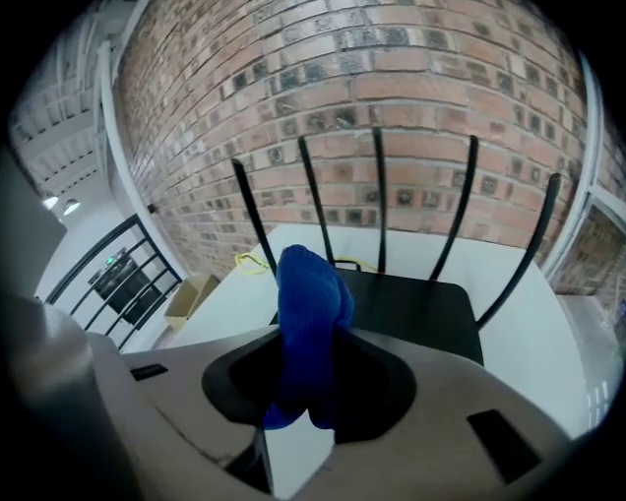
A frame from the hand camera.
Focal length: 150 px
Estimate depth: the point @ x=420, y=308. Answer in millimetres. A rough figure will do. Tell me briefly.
Its depth is about 156 mm.

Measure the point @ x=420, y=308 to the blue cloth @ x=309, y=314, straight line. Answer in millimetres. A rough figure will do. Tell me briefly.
The distance is about 159 mm.

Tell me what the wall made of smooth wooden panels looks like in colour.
It's brick, not wood: reddish-brown with darker patches.

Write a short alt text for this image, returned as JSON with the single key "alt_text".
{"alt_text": "Fisheye view of a gripper holding blue fabric above a white table with a black rack against a brick wall"}

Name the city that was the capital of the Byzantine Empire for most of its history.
Constantinople was the capital of the Byzantine Empire for most of its history.

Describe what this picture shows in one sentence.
A gripper holds a piece of blue fabric over a white table, where a black object with upright curved prongs stands in front of a brick wall.

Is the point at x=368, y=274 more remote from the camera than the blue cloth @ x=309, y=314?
yes

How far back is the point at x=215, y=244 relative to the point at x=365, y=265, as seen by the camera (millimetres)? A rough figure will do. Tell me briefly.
Just about 518 mm.

